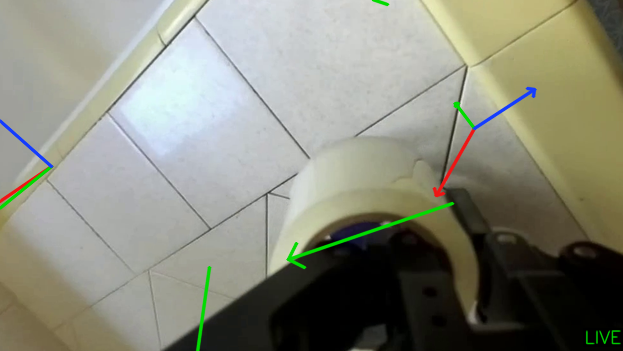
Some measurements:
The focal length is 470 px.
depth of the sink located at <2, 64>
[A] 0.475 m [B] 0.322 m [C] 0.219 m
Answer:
A
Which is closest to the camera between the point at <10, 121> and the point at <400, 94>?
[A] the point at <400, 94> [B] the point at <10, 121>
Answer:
A
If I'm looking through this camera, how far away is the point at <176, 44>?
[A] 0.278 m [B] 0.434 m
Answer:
A
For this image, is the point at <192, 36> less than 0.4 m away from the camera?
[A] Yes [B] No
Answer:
A
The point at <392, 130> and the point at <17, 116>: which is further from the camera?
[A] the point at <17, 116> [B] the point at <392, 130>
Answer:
A
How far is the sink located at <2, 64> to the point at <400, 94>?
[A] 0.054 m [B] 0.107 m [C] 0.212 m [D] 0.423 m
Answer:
D
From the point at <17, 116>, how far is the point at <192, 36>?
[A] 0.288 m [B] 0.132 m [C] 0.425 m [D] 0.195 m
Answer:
A
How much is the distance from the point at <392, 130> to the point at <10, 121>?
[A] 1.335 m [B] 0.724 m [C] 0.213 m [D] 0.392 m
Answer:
D
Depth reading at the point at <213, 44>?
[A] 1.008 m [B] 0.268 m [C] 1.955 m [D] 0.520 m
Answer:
B
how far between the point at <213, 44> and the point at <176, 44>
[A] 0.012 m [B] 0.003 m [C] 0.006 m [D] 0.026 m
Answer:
D
